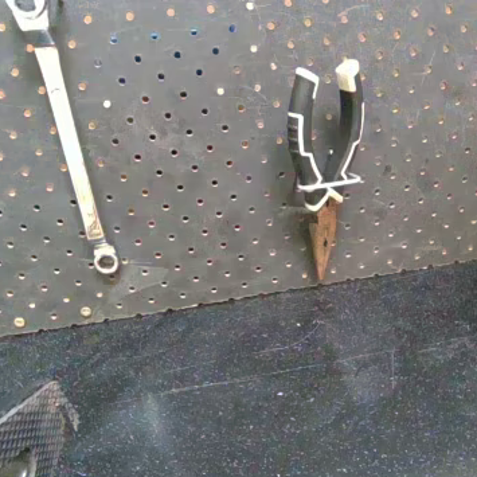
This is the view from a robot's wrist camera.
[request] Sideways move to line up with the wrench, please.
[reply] Left 0.145 m.
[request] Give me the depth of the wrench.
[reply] Around 0.248 m.
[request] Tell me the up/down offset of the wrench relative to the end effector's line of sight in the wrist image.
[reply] Up 0.078 m.
